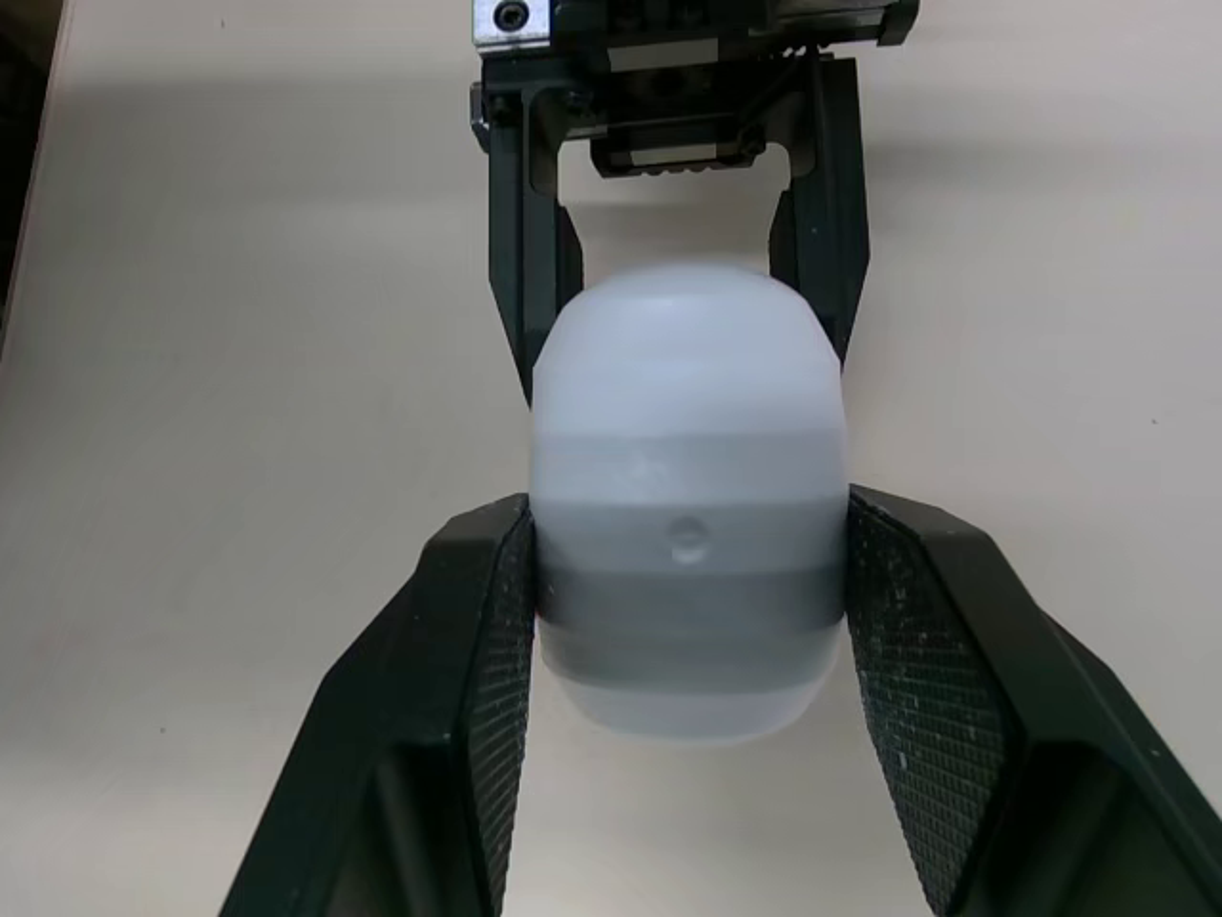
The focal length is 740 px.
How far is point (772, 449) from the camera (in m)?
0.087
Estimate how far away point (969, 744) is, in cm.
6.2
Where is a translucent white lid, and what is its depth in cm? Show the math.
Location: (688, 438)
Edge pixels: (531, 498), (846, 505)
Apparent span = √((846 − 531)² + (505 − 498)²) = 315 px
Actual span ≈ 3.9 cm
Depth = focal length × actual span ÷ apparent span = 740 × 3.9 ÷ 315 = 9.2 cm
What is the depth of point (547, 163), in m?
0.146
